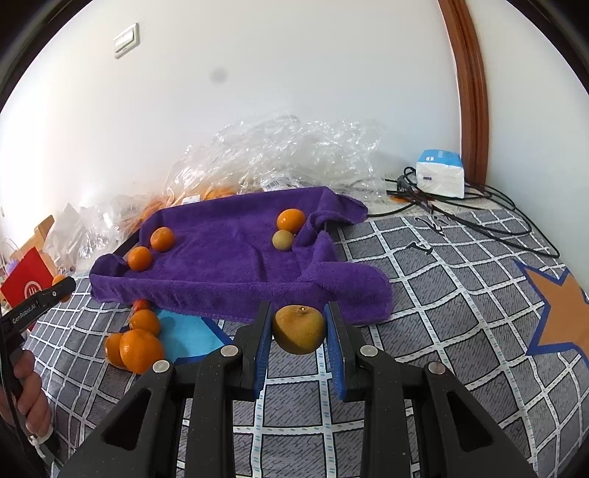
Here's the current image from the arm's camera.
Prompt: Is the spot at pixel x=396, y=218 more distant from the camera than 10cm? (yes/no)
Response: Yes.

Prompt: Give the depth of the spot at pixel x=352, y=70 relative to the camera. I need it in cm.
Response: 34.7cm or so.

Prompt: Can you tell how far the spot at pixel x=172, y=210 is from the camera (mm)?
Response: 372mm.

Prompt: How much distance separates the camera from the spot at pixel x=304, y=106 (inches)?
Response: The depth is 15.6in.

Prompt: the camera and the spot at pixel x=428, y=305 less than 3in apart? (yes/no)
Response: No.

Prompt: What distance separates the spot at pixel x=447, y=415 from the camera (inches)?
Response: Estimated at 1.7in.

